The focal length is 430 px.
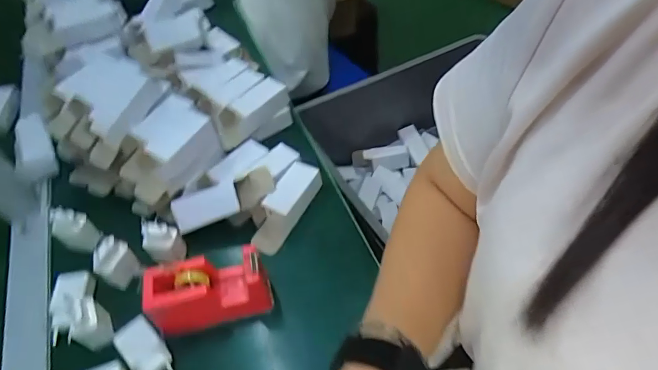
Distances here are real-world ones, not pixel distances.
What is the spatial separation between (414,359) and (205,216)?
396 mm

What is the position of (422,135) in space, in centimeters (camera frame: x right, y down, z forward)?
(23.6, -12.4, 108.5)

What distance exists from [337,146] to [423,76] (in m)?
0.26

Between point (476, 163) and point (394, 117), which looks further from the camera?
point (394, 117)

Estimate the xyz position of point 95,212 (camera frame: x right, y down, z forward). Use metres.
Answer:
(-0.357, 0.041, 0.668)

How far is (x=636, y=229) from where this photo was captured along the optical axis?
0.15 meters

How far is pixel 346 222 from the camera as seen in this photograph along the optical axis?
610mm

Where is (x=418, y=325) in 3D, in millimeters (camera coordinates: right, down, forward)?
(61, 95, 290)

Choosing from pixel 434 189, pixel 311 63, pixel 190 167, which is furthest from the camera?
pixel 311 63

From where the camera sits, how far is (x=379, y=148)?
3.427 ft

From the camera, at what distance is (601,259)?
163 millimetres

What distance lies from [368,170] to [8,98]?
2.406 feet

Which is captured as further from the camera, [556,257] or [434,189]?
[434,189]

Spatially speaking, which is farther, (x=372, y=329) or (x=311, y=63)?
(x=311, y=63)

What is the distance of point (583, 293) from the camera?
0.17 metres

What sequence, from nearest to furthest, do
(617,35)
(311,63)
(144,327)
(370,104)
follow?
(617,35)
(144,327)
(370,104)
(311,63)

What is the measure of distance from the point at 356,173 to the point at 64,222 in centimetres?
64.2

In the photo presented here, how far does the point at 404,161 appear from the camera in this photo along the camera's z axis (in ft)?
3.42

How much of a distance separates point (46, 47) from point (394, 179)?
73.3cm

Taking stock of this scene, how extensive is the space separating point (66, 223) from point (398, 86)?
72.2cm

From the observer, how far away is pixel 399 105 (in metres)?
1.06

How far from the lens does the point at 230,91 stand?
2.377 ft

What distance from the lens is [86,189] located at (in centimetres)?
68.5
